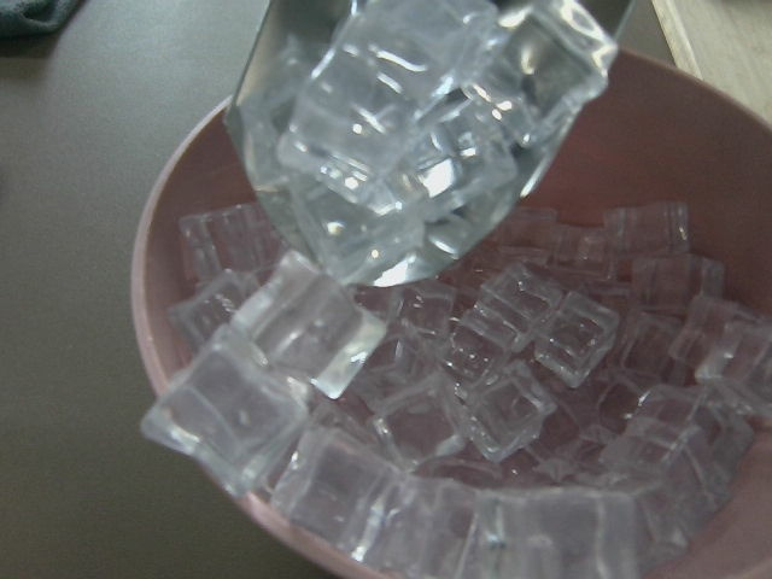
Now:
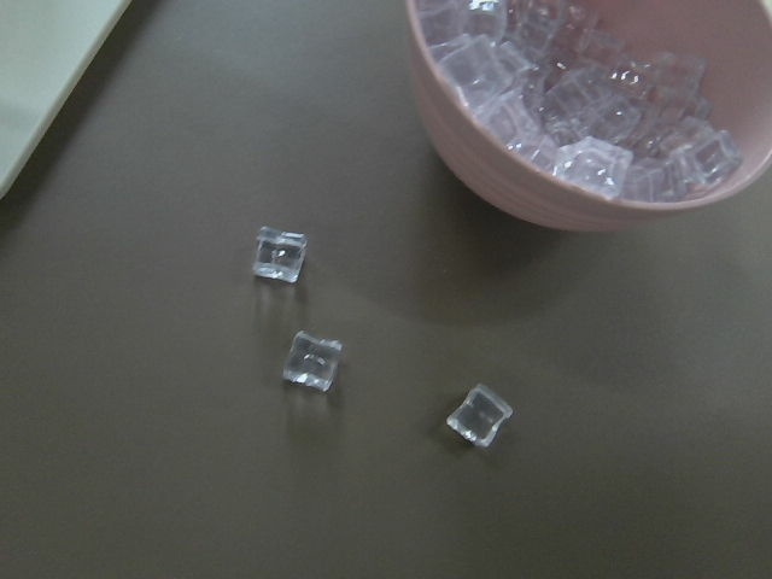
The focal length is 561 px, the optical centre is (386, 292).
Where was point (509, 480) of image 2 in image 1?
out of view
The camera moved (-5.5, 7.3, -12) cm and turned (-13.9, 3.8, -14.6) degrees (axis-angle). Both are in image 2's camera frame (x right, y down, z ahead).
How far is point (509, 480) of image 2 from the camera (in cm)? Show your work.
In image 1: out of view, so can't triangulate
Depth by eye: about 30.1 cm
